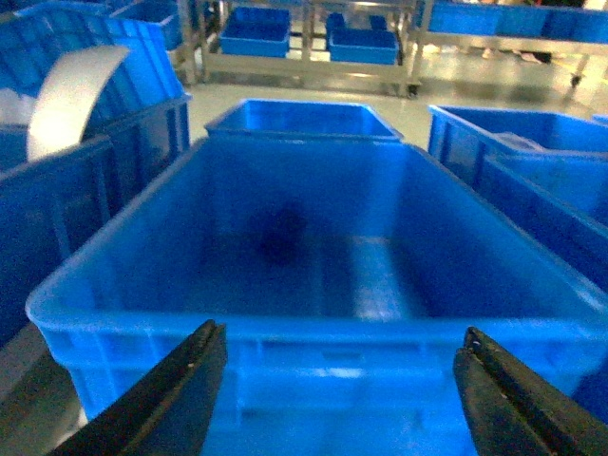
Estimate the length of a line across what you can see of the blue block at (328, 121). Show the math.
True size ≈ 31.5 cm
Edge pixels: (219, 117), (388, 124)
Size in the image = sqrt((388 - 219)^2 + (124 - 117)^2) = 169 px
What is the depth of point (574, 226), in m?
0.35
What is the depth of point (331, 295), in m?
0.49
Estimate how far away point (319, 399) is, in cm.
18.9
